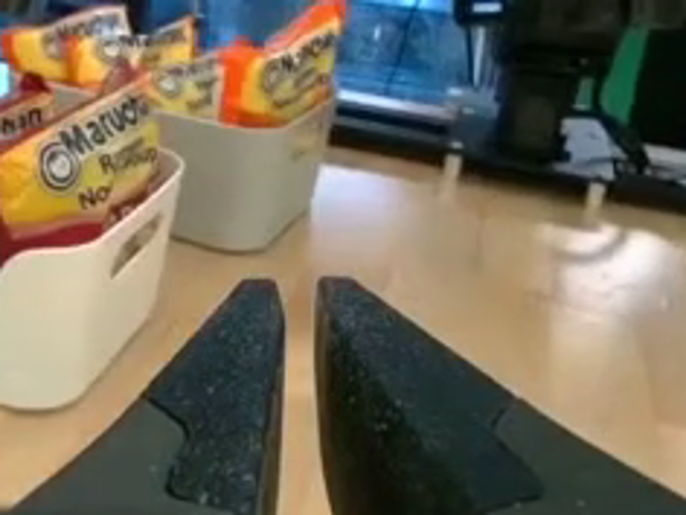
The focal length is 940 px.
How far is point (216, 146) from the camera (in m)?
0.533
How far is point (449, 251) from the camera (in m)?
0.609
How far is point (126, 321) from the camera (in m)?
0.452
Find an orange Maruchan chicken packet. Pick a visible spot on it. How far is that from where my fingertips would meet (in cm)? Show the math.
Where the fingertips would meet: pixel (290, 313), depth ≈ 11.0 cm
Orange Maruchan chicken packet: pixel (283, 77), depth ≈ 55.0 cm
Forward = object depth − fingertip depth = 55.0 − 11.0 = 44.0 cm
Right of the fingertips ≈ 3.7 cm
Down from the fingertips ≈ -6.1 cm
Straight-line distance = √(forward² + right² + down²) = √(44.0² + 3.7² + (-6.1)²) = 44.6 cm
